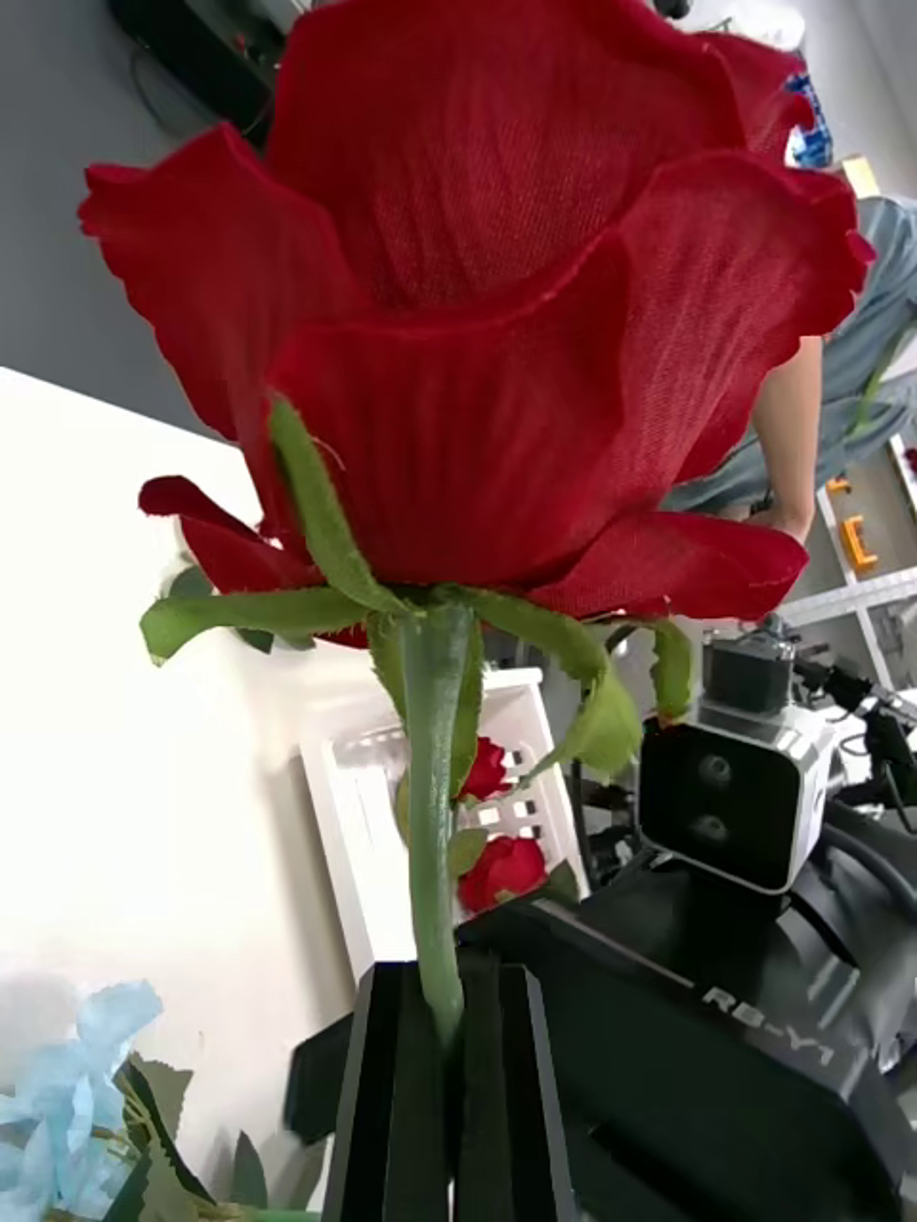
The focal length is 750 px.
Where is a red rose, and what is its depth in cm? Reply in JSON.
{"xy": [505, 867], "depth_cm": 67.0}
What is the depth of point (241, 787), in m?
0.52
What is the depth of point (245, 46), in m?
2.16
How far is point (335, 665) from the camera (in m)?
0.66
